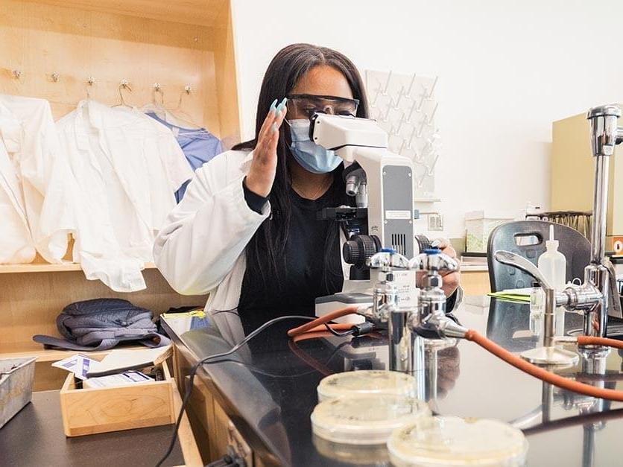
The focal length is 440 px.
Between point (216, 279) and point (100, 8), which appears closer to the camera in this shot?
point (216, 279)

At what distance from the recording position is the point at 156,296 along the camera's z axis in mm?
1799

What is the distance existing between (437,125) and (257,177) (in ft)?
6.57

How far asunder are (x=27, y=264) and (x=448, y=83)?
7.71 ft

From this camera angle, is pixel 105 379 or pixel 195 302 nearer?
pixel 105 379

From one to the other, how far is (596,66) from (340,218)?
3.11m

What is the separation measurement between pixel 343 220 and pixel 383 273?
388 millimetres

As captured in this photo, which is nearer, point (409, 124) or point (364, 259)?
point (364, 259)

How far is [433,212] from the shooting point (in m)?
2.53

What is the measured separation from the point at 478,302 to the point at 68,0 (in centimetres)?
184

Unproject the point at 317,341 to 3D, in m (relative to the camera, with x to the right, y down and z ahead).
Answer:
(0.01, 0.15, 0.62)

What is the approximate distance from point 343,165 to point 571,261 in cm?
83

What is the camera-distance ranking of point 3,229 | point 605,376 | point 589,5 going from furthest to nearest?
point 589,5, point 3,229, point 605,376

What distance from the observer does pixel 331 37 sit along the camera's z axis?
235cm

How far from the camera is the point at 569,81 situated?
2938mm

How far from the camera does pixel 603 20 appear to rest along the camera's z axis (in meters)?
3.01

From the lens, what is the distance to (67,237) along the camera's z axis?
5.04 ft

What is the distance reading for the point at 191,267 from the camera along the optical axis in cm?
95

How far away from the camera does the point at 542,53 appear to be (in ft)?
9.41

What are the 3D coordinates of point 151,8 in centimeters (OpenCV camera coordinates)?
(-65, -92, 178)

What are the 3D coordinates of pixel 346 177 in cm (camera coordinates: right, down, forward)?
(7, -11, 86)

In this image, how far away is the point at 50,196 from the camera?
4.87 ft

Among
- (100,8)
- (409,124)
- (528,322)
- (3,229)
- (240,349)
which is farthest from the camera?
(409,124)
